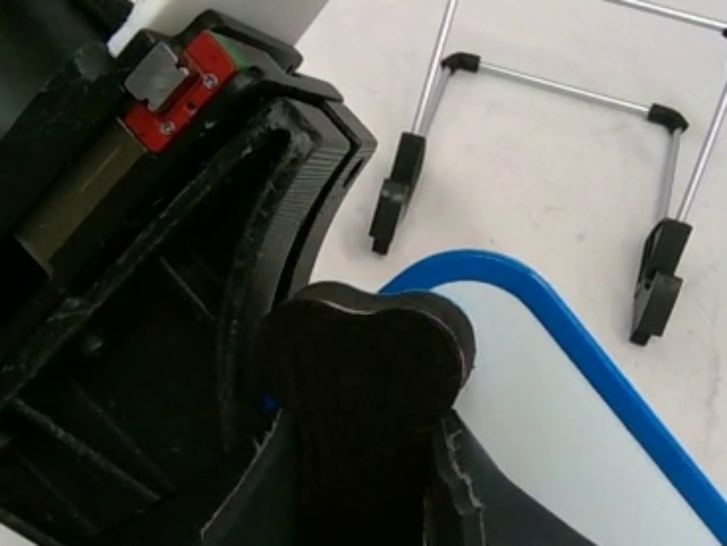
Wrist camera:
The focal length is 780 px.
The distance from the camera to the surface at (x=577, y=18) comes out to 54.7 cm.
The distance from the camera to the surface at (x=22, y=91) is 14.1 cm.
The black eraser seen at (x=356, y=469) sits 13.6 cm from the camera.
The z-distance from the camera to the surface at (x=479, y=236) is 43.6 cm.
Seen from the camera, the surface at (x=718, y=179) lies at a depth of 46.7 cm.
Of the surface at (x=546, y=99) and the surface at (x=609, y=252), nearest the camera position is the surface at (x=609, y=252).
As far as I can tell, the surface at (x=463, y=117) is 48.8 cm from the camera.
